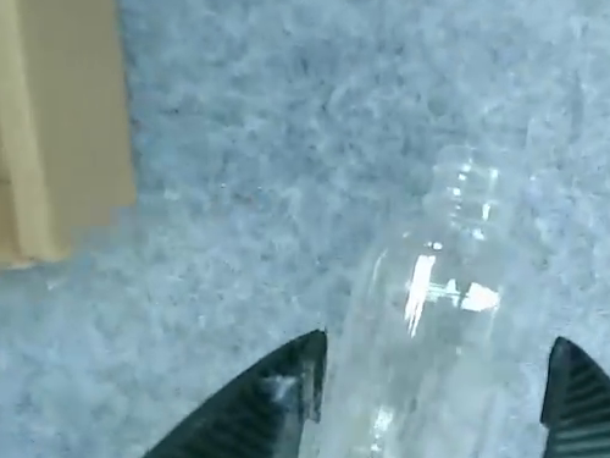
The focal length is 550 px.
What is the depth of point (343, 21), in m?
0.120
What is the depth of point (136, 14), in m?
0.121
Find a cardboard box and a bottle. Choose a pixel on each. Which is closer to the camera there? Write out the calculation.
Cardboard box: at (53, 169), depth: about 9.4 cm
Bottle: at (414, 373), depth: about 15.1 cm
Depths: 9.4 < 15.1
Closer to the camera: cardboard box
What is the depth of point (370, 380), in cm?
15.0
